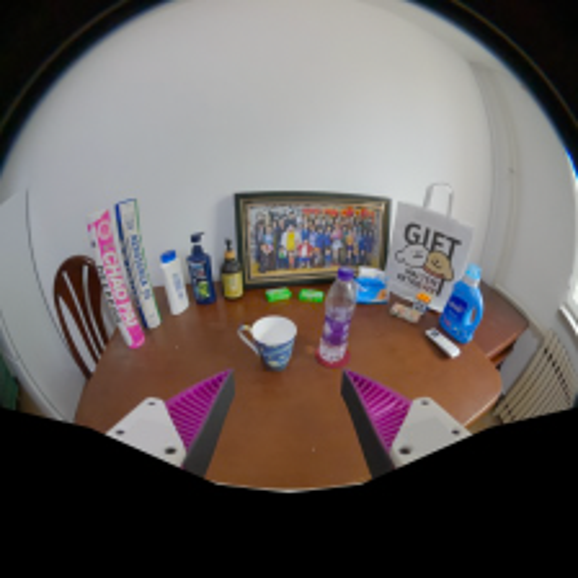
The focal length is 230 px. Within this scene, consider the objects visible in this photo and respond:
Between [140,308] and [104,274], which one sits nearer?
[104,274]

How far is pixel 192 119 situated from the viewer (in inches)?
22.19

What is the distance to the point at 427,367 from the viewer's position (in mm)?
487

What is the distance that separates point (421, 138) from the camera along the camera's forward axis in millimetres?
740

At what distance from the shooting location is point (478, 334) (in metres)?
0.597

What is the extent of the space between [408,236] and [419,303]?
238mm

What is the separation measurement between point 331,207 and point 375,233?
220 mm

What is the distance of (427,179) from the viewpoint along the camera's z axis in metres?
0.852

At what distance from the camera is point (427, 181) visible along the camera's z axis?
858 mm

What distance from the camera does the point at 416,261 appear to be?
0.712 meters

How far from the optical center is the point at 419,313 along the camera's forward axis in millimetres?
672

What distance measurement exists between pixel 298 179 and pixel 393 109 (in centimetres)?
57.8

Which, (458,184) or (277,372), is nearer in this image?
(277,372)

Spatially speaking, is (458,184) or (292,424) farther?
(458,184)

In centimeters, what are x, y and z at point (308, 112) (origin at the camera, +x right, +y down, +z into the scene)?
(6.6, -64.6, 63.9)

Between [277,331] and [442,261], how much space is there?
0.596 meters

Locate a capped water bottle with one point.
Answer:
(336, 318)

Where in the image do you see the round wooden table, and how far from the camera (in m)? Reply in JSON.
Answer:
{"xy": [285, 445], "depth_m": 0.337}

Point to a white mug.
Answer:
[272, 339]

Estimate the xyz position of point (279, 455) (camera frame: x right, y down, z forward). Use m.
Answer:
(-0.019, 0.297, 0.316)
